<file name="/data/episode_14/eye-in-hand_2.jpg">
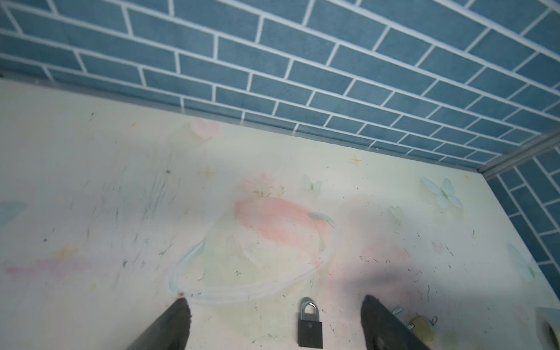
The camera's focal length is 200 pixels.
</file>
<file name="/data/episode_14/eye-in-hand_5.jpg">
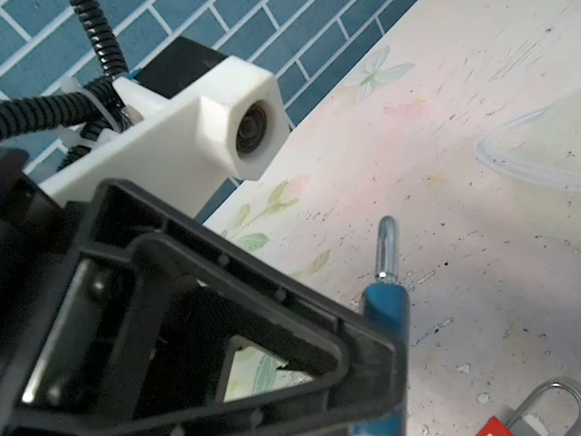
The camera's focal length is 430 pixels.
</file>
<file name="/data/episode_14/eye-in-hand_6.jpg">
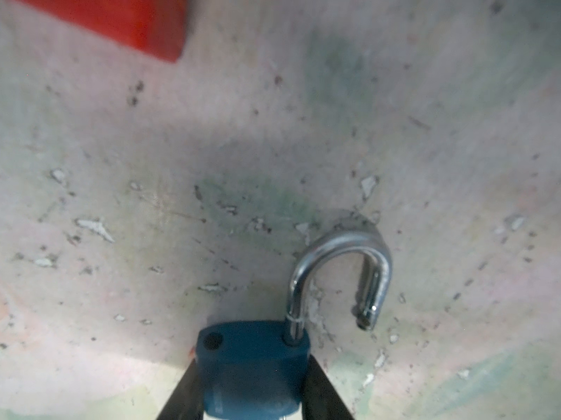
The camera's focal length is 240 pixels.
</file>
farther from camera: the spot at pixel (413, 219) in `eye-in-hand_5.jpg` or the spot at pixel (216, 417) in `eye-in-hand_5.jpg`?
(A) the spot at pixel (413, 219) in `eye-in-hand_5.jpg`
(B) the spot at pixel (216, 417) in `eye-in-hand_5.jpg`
(A)

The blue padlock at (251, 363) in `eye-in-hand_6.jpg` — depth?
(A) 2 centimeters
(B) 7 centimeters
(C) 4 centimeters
(B)

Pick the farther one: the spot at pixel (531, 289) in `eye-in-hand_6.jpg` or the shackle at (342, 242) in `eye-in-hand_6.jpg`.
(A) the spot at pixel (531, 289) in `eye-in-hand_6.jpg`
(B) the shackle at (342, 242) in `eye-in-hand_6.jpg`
(A)

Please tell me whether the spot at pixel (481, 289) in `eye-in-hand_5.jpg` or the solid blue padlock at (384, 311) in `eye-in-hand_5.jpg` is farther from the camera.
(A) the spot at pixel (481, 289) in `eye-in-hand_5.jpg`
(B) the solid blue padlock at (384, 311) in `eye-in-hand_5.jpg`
(A)

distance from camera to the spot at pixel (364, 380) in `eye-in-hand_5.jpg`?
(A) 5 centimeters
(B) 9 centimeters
(B)

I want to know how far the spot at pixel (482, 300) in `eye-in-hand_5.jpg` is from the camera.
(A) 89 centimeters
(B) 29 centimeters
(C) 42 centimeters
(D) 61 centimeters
(B)

